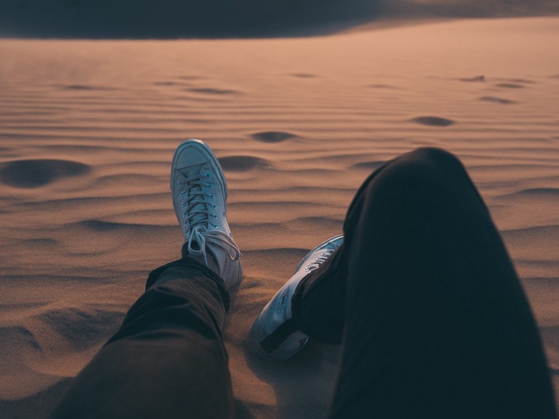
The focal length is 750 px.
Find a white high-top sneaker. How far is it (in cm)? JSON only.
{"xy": [204, 209], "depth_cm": 122.0}
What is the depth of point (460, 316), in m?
0.772
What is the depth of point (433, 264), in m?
0.795
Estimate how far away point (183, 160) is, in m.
1.329
